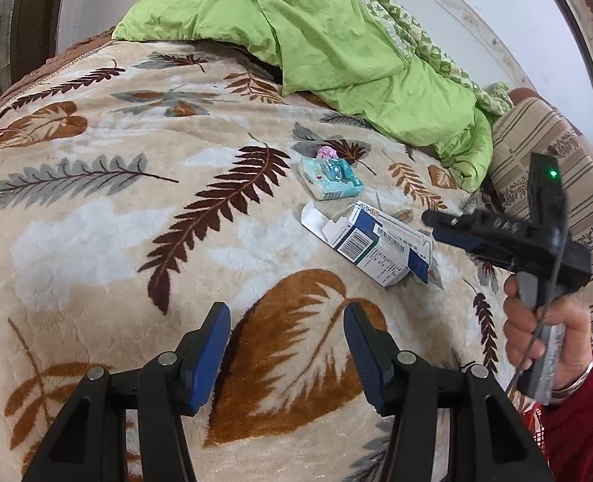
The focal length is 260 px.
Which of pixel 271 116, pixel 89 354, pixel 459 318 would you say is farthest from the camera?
pixel 271 116

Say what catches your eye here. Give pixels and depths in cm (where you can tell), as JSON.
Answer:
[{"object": "red sleeve", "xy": [581, 416]}, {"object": "teal tissue packet", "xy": [331, 179], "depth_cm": 29.6}, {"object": "striped cushion", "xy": [590, 202]}, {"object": "striped label", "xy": [390, 239], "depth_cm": 24.7}, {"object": "leaf-patterned blanket", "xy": [91, 230], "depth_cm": 14.8}, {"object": "crumpled green quilt", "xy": [331, 45], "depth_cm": 39.3}]

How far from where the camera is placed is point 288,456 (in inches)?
4.73

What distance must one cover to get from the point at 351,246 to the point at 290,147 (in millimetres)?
160

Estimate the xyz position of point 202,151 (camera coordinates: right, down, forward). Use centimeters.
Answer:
(-9.9, -9.6, 25.1)

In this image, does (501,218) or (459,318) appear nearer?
(501,218)

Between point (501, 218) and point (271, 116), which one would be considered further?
point (271, 116)

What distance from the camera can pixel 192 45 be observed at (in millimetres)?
406

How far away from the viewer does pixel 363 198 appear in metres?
0.335

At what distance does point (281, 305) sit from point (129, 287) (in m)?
0.110

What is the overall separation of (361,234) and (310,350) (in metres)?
0.116

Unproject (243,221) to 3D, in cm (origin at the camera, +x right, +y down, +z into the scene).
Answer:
(-4.6, -1.7, 22.2)

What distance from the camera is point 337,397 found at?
15.7cm

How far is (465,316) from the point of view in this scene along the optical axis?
0.918 feet

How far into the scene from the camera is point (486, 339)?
26.9cm

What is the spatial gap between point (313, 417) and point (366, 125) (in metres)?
0.569

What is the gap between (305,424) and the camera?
0.450ft

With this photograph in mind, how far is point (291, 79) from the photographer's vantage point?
1.380 feet
